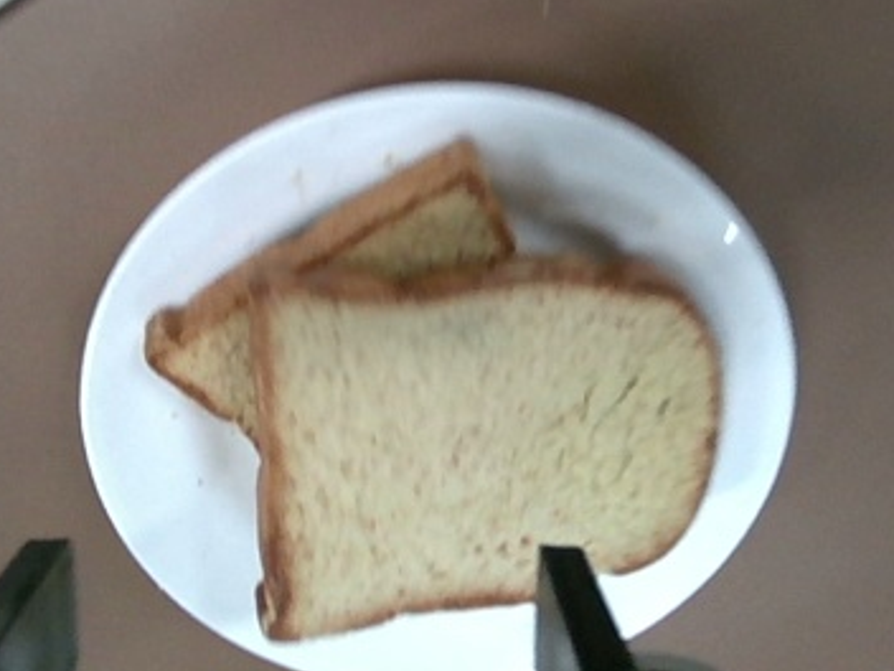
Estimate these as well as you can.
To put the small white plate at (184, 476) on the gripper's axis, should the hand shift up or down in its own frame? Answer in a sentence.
In the gripper's own frame, the vertical direction toward the small white plate at (184, 476) is down.
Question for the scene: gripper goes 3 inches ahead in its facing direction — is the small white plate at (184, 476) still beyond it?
yes
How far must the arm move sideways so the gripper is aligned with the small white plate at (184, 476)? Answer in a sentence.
The left/right displacement of the small white plate at (184, 476) relative to the tool tip is 2.1 inches left.
